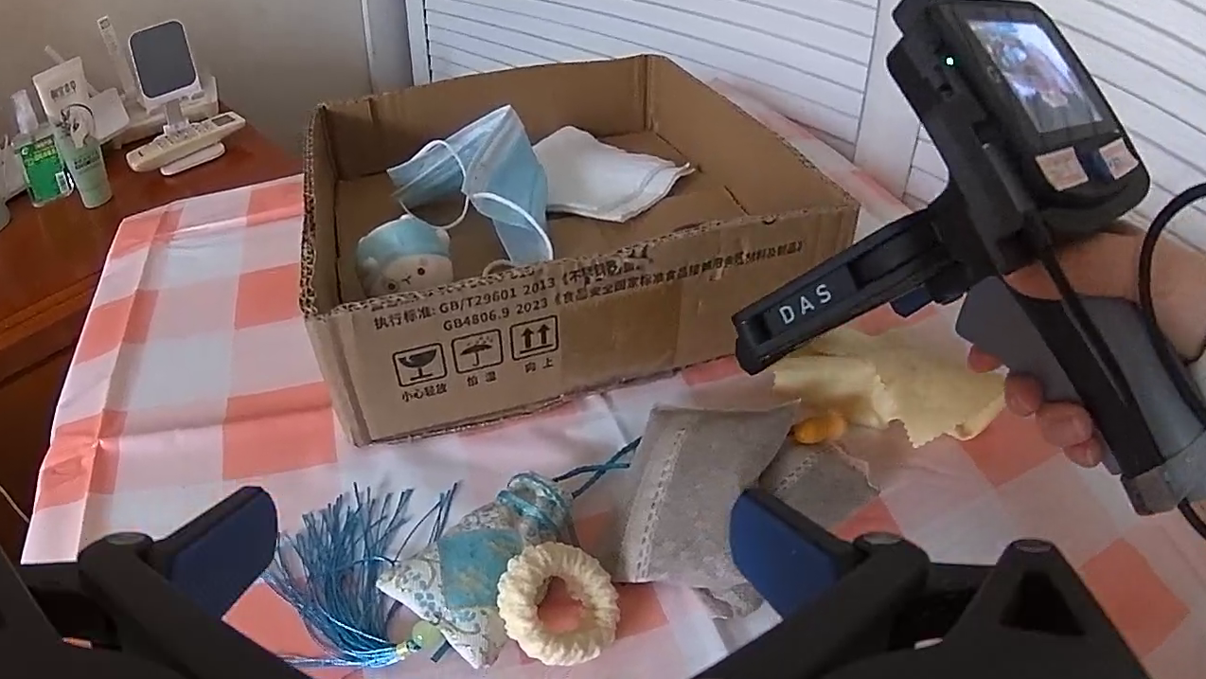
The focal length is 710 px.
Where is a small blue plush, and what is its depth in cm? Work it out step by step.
Location: (403, 253)
Edge pixels: (356, 261), (449, 247)
Apparent span = sqrt((449 - 356)**2 + (261 - 247)**2) = 94 px
Physical span ~ 4.4 cm
Depth = focal length * physical span / apparent span = 710 * 4.4 / 94 = 33.2 cm
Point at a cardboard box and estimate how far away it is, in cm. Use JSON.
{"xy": [634, 300], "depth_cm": 29.1}
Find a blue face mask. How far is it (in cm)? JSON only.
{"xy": [487, 159], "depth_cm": 38.4}
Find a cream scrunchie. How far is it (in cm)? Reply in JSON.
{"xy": [523, 582], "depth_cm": 21.8}
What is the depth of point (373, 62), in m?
1.045
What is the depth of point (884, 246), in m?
0.207
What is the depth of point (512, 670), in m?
0.225
